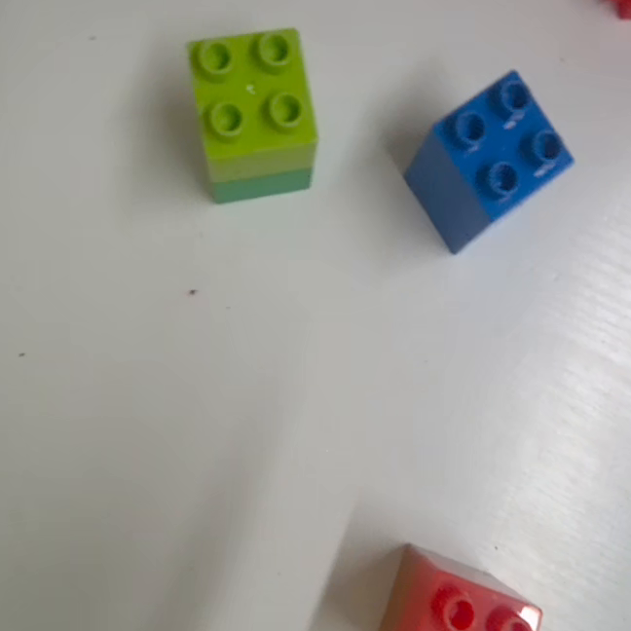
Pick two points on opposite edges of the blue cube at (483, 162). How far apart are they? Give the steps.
Real size ≈ 3.1 cm
Edge pixels: (450, 114), (515, 207)
Size in the image = √((515 - 450)² + (207 - 114)²) = 113 px
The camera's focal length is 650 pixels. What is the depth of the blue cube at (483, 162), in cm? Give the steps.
Distance = focal length · real size / size in the image = 650 · 3.1 / 113 = 17.8 cm
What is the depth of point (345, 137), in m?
0.221
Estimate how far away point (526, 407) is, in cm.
22.0
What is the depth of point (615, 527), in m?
0.220
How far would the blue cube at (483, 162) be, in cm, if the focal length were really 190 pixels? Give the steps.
Distance = focal length · real size / size in the image = 190 · 3.1 / 113 = 5.2 cm
